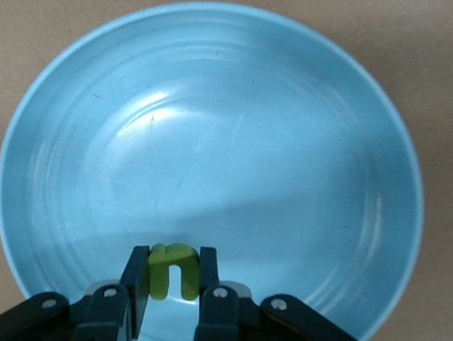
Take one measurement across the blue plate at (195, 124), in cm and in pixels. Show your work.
Physical size ≈ 18.6 cm
Opposite edges: (6, 133), (420, 188)
Size in the image = √((420 − 6)² + (188 − 133)²) = 418 px
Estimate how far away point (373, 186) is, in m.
0.163
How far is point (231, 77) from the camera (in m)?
0.164
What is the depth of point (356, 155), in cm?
16.4
